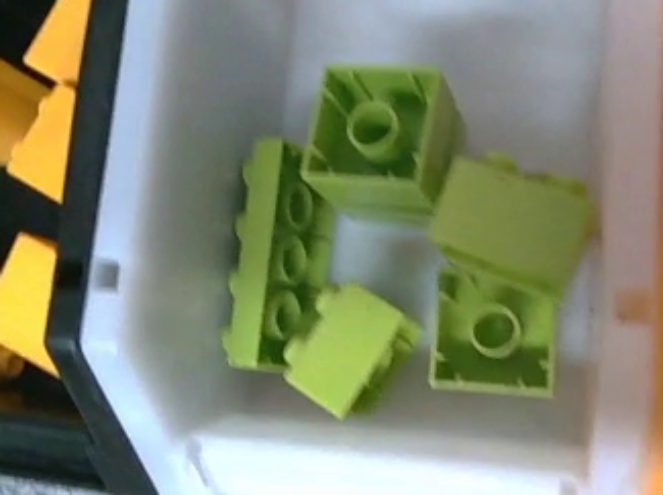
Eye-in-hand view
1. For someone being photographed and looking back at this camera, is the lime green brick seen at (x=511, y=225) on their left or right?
left
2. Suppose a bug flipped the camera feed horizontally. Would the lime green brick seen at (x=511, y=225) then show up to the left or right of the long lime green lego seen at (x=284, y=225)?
left
